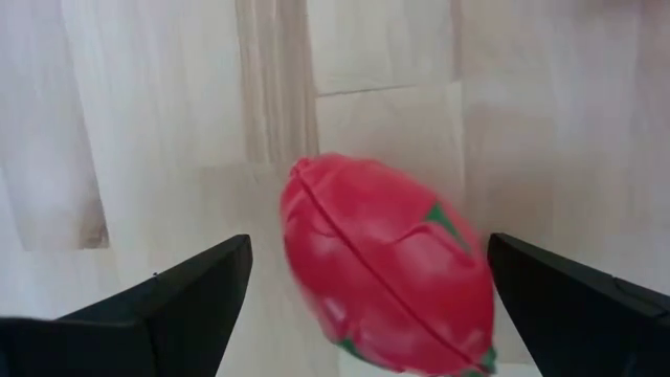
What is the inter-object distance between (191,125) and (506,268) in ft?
0.377

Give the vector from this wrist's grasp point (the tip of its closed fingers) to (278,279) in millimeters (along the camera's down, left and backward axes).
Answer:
(15, 32, -19)

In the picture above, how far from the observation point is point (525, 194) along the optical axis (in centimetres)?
10.6

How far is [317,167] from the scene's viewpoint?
0.086m

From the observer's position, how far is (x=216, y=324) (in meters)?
0.082

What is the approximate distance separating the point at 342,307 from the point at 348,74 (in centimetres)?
7.2

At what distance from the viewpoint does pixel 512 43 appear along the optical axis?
99 mm

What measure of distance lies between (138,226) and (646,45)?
0.180m

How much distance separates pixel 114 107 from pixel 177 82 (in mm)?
29

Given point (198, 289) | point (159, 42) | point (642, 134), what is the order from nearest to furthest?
point (198, 289)
point (642, 134)
point (159, 42)

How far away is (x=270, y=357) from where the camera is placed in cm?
13.6

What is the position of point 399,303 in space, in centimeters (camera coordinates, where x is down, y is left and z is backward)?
(2.5, -1.4, -7.4)

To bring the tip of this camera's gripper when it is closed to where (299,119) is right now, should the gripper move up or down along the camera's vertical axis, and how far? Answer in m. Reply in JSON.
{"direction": "up", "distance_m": 0.043}

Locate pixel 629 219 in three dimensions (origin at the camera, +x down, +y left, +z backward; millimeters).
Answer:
(9, -89, -101)

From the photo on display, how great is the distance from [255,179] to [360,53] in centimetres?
5.6

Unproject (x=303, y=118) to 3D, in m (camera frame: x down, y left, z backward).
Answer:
(-0.024, 0.011, -0.115)

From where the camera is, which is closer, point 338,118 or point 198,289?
point 198,289

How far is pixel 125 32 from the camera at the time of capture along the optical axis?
121 mm

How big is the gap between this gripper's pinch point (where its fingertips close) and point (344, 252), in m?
0.034

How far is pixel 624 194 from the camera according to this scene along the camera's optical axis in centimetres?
10.0

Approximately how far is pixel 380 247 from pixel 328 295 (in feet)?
0.056

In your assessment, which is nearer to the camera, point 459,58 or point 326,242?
point 326,242

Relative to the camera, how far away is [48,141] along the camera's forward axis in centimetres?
13.6

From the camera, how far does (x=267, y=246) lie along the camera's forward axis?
0.126 m

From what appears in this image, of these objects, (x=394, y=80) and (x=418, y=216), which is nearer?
(x=418, y=216)

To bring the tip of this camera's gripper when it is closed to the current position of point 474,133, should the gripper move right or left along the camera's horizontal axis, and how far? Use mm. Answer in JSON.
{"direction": "right", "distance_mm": 33}

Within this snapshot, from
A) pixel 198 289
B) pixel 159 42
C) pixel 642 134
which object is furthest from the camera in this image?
pixel 159 42
